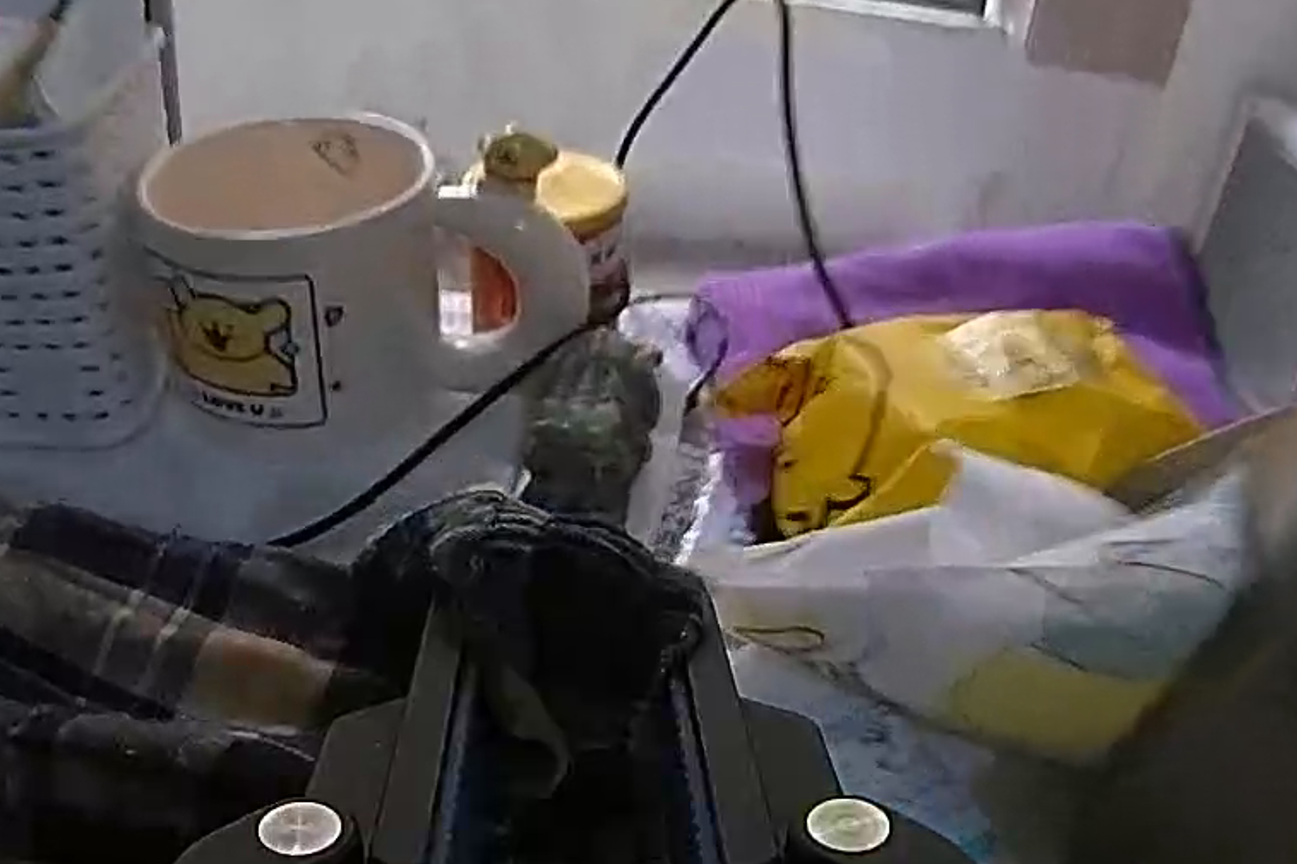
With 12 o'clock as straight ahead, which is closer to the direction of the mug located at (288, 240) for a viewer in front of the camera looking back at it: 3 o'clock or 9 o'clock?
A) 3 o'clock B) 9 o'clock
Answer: A) 3 o'clock
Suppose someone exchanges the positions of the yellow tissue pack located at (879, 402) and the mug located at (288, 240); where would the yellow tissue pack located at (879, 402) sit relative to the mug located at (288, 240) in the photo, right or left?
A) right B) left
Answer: B) left
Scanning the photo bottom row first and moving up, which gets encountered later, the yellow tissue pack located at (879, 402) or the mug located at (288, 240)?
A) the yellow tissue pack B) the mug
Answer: B) the mug
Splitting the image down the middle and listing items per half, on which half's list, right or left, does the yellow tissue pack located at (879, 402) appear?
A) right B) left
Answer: A) right
